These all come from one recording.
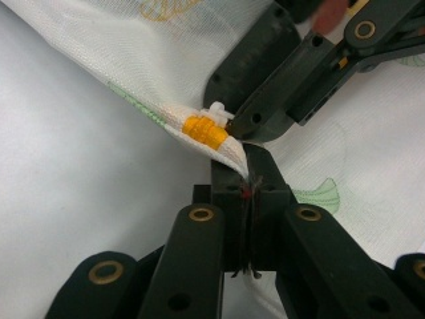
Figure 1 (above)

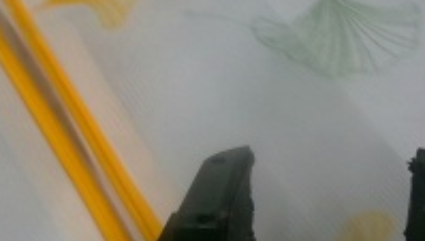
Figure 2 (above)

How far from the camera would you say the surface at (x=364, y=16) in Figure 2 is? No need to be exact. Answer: 16 cm.
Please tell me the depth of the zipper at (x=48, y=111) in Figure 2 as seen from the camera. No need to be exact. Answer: 15 cm.
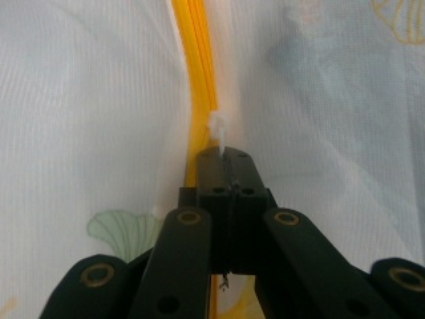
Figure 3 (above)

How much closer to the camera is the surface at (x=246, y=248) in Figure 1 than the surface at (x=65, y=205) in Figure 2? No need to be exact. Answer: 5 cm.
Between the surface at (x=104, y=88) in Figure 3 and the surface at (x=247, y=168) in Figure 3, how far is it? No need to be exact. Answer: 7 cm.
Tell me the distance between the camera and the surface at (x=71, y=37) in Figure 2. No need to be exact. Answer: 17 cm.
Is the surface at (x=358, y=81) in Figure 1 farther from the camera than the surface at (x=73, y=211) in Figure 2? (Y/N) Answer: Y.
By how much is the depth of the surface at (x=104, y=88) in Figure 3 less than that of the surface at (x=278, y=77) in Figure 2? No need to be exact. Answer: 4 cm.
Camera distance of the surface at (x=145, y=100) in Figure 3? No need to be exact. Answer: 11 cm.
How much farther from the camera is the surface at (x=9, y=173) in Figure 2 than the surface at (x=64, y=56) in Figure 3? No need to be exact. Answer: 2 cm.
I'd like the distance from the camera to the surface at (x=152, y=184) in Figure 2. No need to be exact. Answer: 14 cm.
